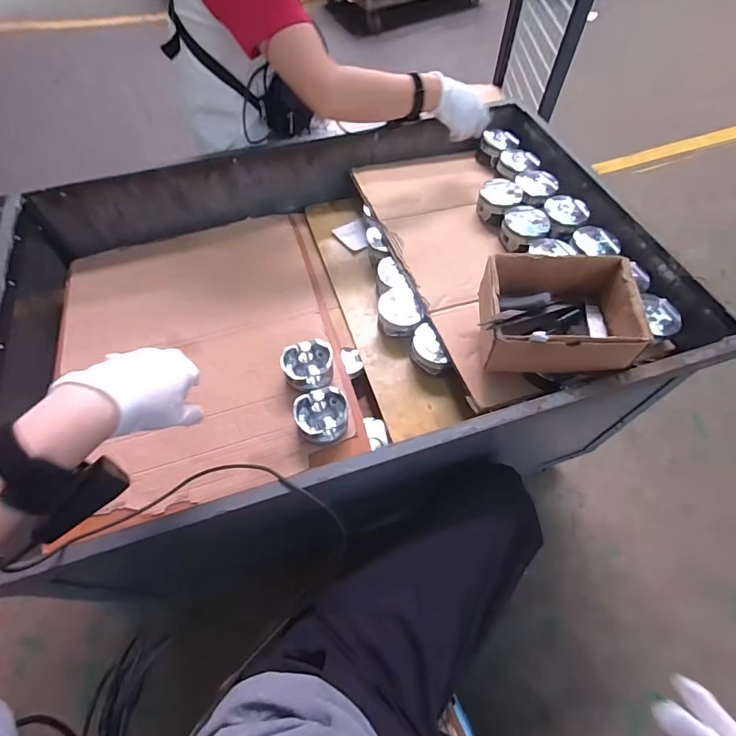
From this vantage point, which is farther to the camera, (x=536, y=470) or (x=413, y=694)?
(x=536, y=470)

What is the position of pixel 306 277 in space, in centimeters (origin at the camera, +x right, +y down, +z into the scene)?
(-13.0, -19.1, 86.9)

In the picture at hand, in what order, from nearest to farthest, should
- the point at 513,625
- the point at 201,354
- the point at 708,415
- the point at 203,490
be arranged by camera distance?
the point at 203,490 → the point at 201,354 → the point at 513,625 → the point at 708,415

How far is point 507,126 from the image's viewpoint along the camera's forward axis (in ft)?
3.133

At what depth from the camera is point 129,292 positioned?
0.866 meters

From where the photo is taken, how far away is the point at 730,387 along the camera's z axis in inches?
48.93

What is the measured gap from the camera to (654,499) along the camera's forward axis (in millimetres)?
1154

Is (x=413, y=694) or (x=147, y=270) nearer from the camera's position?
(x=413, y=694)

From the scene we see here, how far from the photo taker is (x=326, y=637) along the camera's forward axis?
1.556ft

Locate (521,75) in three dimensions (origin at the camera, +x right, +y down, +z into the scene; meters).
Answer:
(0.626, -1.197, 1.687)

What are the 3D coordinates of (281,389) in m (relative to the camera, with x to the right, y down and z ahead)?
(-0.156, 0.037, 0.741)

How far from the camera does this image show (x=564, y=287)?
25.15 inches

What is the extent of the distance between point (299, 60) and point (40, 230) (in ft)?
1.967

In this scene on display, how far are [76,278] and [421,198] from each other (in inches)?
29.70

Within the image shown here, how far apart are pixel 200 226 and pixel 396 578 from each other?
84.3 centimetres

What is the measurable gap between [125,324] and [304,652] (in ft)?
2.195

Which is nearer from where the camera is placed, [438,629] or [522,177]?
[438,629]

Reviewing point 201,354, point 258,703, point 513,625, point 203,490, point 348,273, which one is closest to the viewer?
point 258,703

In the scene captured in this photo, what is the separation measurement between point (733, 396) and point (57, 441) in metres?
1.609

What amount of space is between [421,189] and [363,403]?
505mm

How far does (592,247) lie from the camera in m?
0.768

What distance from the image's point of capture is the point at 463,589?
53.1cm

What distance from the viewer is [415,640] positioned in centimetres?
49.6
